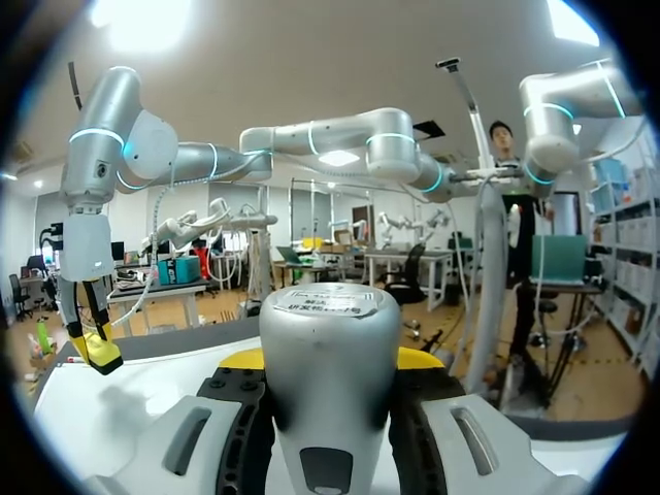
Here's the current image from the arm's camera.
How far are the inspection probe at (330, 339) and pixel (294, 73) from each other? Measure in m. 2.43
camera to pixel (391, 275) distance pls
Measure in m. 3.39
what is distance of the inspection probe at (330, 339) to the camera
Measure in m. 0.06
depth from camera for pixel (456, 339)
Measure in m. 1.72
